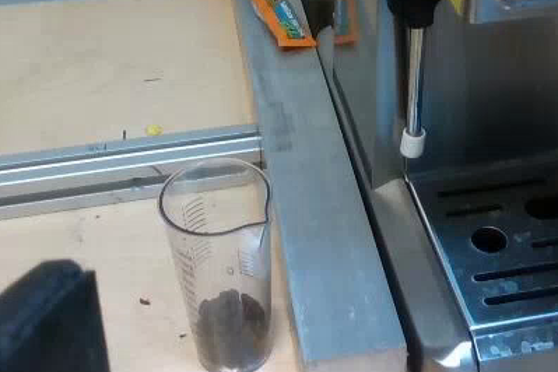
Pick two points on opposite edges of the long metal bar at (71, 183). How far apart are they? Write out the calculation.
True size ≈ 3.7 cm
Endpoints: (67, 149), (75, 207)
Size in the image = √((75 - 67)² + (207 - 149)²) = 59 px
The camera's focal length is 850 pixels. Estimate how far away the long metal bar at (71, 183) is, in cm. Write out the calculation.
Distance from the camera = focal length · true size / size in the image = 850 · 3.7 / 59 = 53.3 cm
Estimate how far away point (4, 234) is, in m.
0.530
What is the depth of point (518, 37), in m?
0.447
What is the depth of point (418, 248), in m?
0.447
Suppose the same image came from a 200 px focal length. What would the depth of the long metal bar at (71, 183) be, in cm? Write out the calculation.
Distance from the camera = focal length · true size / size in the image = 200 · 3.7 / 59 = 12.5 cm
